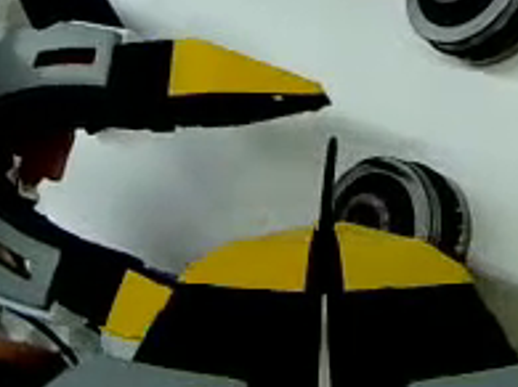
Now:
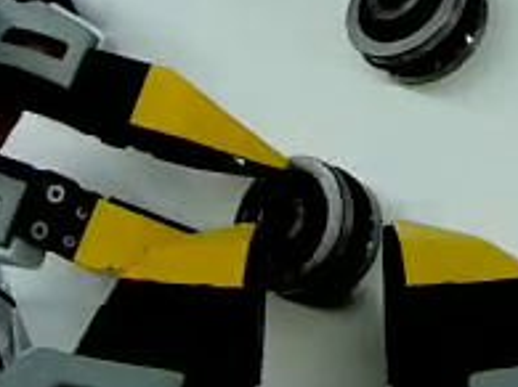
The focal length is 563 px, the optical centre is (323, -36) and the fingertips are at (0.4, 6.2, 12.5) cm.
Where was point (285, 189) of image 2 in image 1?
[366, 196]
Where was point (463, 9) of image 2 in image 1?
out of view
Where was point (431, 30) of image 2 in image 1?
[498, 8]
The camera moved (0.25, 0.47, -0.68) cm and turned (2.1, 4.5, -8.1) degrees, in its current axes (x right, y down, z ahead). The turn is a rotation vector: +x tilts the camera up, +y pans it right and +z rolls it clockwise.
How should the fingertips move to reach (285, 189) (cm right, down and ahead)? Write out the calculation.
Match in image 1: (366, 196)
Lens distortion: significant, but it mostly cancels in the depth
Corrected for the turn = (366, 196) rotated by (-2.1, -4.5, 8.1) degrees = (287, 221)
Disparity in y = 221 - 189 = 32 px
Pixels from centre = 221 - (-36) = 257 px
Depth = (focal length * move down - pixels from centre * move ahead) / disparity = (563 * 0.47 - 257 * (-0.68)) / 32 = (264.61 - (-174.76)) / 32 = 439.37 / 32 = 13.7 cm
Right of the camera ≈ -1.0 cm
Down from the camera ≈ 5.9 cm
From the fingertips = (right, down, depth) - fingertips = (-1.0, 5.9, 13.7) - (0.4, 6.2, 12.5) = (-1.4, -0.3, 1.2) cm
Between the fingers? maybe
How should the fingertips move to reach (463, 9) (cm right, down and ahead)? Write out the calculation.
Match in image 1: out of view, so can't triangulate
Depth ≈ 15.3 cm
Right of the camera = (x - centre x) * depth / focal length = (463 - 323) * 15.3 / 563 = 3.8 cm
Down from the camera = (y - centre y) * depth / focal length = (9 - (-36)) * 15.3 / 563 = 1.2 cm
From the fingertips = (right, down, depth) - fingertips = (3.8, 1.2, 15.3) - (0.4, 6.2, 12.5) = (3.4, -5.0, 2.8) cm
Between the fingers? no
